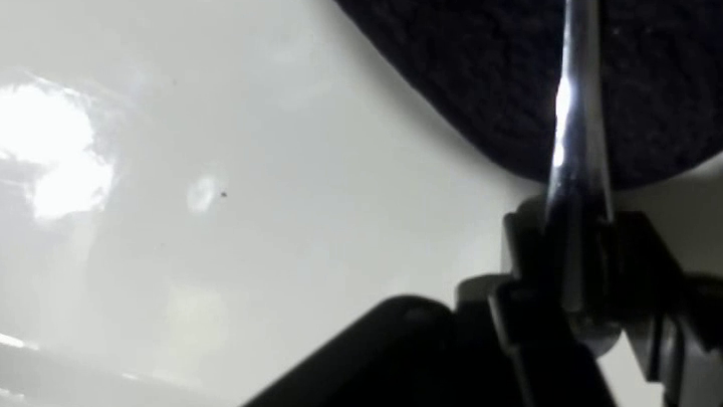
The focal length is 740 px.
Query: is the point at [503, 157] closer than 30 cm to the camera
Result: Yes.
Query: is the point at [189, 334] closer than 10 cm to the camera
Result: No.
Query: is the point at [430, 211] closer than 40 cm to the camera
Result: Yes.
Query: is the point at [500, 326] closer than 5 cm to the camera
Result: No.
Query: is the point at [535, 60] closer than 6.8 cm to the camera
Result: No.
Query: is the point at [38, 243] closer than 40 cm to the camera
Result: Yes.
